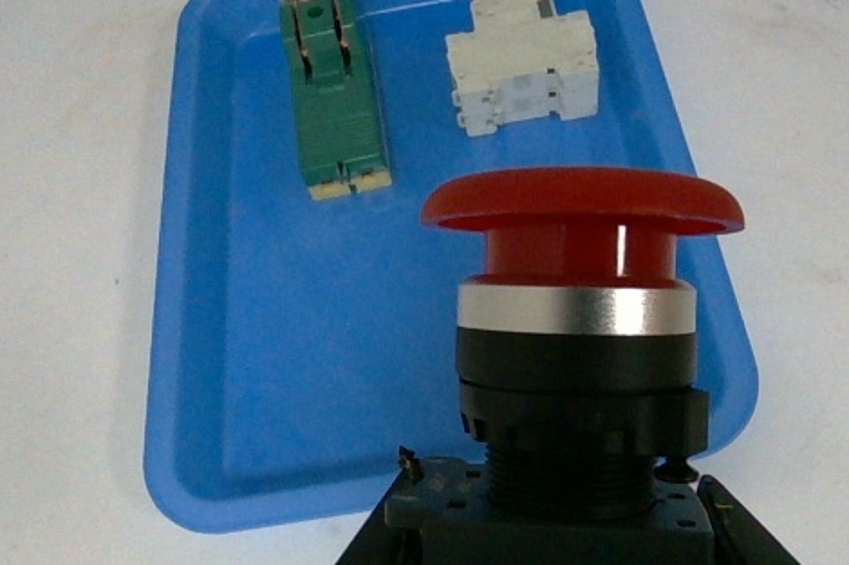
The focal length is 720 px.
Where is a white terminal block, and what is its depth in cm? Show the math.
Location: (528, 60)
Endpoints: (451, 70), (594, 46)
Span in the image = √((594 − 451)² + (70 − 46)²) = 145 px
Actual span ≈ 7.4 cm
Depth = focal length × actual span / span in the image = 720 × 7.4 / 145 = 36.7 cm
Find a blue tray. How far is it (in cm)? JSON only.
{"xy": [302, 322], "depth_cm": 36.2}
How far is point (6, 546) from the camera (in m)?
0.328
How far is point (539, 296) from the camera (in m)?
0.079
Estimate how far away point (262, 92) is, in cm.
42.7
